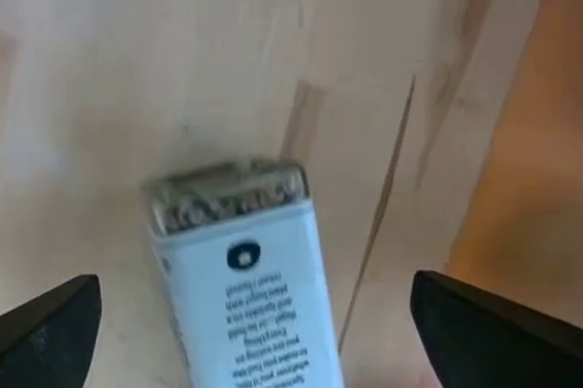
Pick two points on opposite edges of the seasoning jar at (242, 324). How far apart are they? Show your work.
Physical span ~ 4.2 cm
Edge pixels: (177, 336), (330, 310)
Span in the image = sqrt((330 - 177)**2 + (336 - 310)**2) = 155 px
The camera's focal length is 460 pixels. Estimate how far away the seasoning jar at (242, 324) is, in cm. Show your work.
Depth = focal length * physical span / span in the image = 460 * 4.2 / 155 = 12.5 cm
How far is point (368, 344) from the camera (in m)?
0.182
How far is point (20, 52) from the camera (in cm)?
13.3
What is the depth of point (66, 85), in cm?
13.8
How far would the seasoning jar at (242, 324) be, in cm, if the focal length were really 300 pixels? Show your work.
Depth = focal length * physical span / span in the image = 300 * 4.2 / 155 = 8.1 cm
